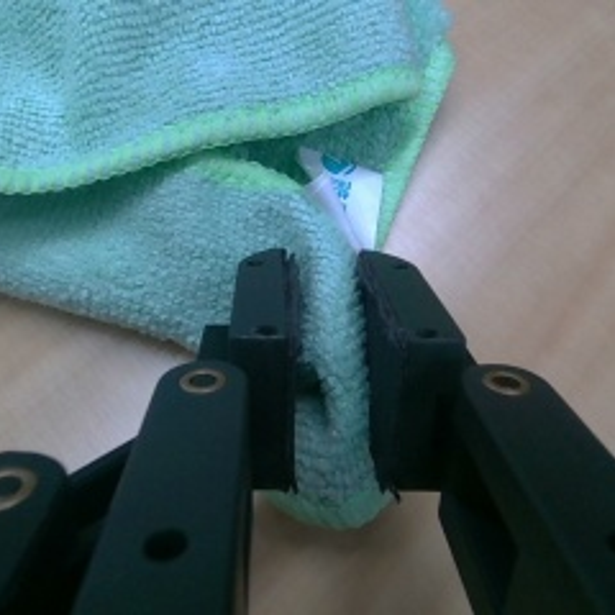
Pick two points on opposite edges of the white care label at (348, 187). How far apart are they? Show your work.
Physical span ≈ 1.9 cm
Edges: (318, 151), (379, 225)
Apparent span = √((379 - 318)² + (225 - 151)²) = 96 px
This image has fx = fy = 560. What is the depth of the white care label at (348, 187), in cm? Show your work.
Depth = focal length · physical span / apparent span = 560 · 1.9 / 96 = 11.1 cm
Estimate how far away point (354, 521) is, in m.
0.092
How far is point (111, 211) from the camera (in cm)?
10.2
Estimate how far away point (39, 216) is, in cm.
10.2
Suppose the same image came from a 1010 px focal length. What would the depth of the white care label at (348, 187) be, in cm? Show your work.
Depth = focal length · physical span / apparent span = 1010 · 1.9 / 96 = 20.0 cm
